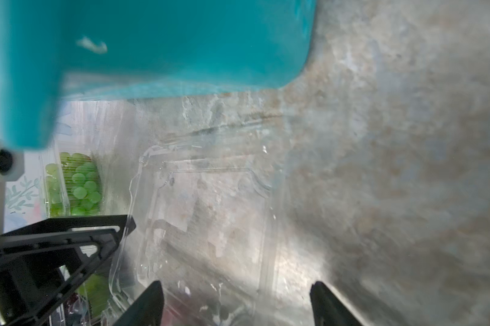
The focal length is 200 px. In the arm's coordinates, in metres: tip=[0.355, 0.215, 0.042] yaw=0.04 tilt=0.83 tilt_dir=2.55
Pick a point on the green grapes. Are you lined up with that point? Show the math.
Green grapes: at (78, 180)
Spot straight below the gripper: (282, 268)
Offset right in the picture ~ -0.396 m
Offset up in the picture ~ 0.038 m
Picture right, in the arm's axes = (cos(yaw), sin(yaw)) = (cos(0.04), sin(0.04)) = (0.999, 0.040)
Picture up, in the arm's axes = (-sin(yaw), cos(yaw)) = (-0.040, 0.999)
Move = offset right * picture right + offset up * picture up = -0.396 * (0.999, 0.040) + 0.038 * (-0.040, 0.999) = (-0.397, 0.022) m
Target = tip + move = (0.355, 0.215) + (-0.397, 0.022) = (-0.042, 0.237) m
Length of the move = sqrt((-0.397)**2 + 0.022**2) = 0.398 m
Lined up (within 0.02 m)? 0.398 >= 0.02, so no
